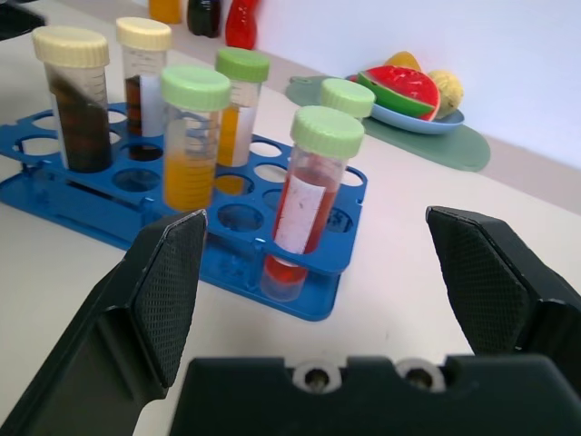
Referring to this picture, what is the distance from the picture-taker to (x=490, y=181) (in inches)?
18.19

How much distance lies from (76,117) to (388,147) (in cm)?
37.8

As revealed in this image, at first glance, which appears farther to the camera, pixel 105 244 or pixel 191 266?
pixel 105 244

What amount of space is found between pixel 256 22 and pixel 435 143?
0.421 meters

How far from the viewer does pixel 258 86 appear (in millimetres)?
235

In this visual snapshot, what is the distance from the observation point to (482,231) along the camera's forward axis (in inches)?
3.07

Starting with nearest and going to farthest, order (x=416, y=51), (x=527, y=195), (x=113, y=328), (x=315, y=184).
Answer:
(x=113, y=328) → (x=315, y=184) → (x=527, y=195) → (x=416, y=51)

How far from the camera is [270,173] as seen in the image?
0.294 metres

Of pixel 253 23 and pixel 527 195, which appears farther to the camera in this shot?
pixel 253 23

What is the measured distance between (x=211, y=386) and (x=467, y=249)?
0.063 m

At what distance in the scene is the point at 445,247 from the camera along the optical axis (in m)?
0.095

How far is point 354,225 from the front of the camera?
0.766 ft

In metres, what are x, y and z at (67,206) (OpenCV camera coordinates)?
(-0.143, -0.007, 0.233)

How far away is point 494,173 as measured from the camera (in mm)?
487

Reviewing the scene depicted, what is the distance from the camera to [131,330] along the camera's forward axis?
0.204 ft

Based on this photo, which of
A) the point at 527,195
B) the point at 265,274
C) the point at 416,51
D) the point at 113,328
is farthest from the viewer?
the point at 416,51

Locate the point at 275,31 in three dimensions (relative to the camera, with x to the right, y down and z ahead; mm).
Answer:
(-21, -359, 691)

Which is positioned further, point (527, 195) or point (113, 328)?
point (527, 195)

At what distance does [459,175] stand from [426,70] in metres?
0.263

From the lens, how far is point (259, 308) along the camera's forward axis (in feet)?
0.714

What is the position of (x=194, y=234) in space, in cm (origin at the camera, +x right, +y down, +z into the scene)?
(-2.4, 0.5, 9.6)

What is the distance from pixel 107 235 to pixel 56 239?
29mm

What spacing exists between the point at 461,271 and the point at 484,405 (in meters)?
0.047
